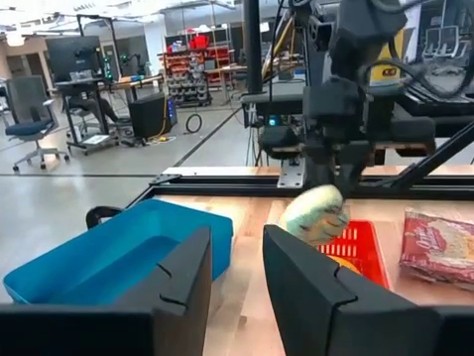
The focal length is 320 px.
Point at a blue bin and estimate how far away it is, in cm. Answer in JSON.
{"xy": [91, 268], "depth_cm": 48.2}
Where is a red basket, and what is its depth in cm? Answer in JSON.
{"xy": [353, 246], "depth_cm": 43.0}
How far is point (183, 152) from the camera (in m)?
3.917
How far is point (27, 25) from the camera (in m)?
5.184
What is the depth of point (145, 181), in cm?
317.9
